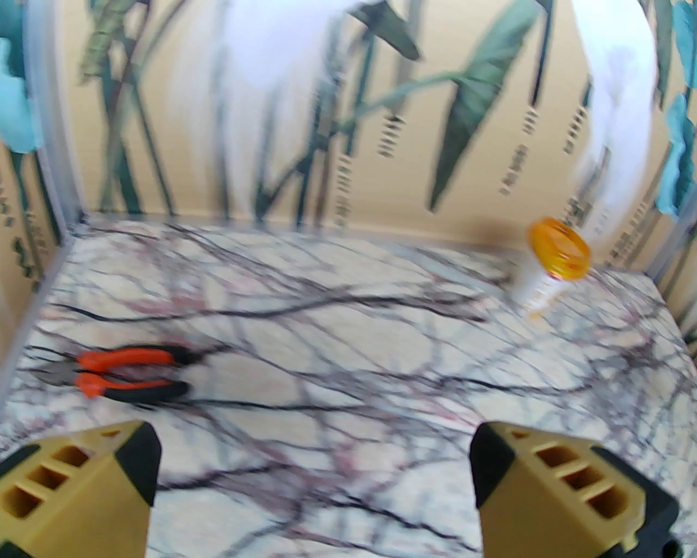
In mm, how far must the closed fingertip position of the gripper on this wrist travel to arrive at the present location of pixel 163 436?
223

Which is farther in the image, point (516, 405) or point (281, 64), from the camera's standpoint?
point (281, 64)

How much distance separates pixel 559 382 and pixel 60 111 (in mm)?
714

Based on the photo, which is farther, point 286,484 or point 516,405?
point 516,405

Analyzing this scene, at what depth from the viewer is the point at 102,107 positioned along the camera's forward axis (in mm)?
362

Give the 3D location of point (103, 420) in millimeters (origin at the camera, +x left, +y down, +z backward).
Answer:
(183, 131, -251)

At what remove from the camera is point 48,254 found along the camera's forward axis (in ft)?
1.36

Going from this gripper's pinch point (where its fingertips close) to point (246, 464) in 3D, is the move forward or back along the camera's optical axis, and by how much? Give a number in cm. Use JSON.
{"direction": "forward", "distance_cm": 16.0}

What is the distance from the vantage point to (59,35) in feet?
0.92

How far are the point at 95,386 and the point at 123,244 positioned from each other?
0.671 feet

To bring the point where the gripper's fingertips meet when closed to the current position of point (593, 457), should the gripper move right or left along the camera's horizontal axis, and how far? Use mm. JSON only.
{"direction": "right", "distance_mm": 70}

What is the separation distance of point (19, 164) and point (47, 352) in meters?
0.24

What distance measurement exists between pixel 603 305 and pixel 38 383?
0.77 metres

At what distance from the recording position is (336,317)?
1.229ft

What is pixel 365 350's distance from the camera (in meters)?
0.35

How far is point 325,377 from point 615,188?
57.3 centimetres

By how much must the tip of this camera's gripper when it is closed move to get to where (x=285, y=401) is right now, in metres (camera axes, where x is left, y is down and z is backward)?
(0.021, 0.069, -0.207)

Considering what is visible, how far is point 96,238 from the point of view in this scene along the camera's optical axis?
40.5 cm

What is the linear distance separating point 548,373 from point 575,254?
0.14 meters

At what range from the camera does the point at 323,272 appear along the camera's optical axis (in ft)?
1.38

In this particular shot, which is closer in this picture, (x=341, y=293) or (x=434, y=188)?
(x=341, y=293)

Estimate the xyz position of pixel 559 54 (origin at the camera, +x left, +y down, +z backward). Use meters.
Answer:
(-0.307, -0.269, -0.310)

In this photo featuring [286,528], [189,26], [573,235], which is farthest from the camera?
[573,235]

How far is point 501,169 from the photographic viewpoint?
435 millimetres

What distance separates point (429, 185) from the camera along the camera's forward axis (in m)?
0.46

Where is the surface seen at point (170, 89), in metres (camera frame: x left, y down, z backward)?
(0.169, -0.207, -0.359)

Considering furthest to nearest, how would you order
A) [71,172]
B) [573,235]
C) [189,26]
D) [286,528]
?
[71,172] > [573,235] > [189,26] > [286,528]
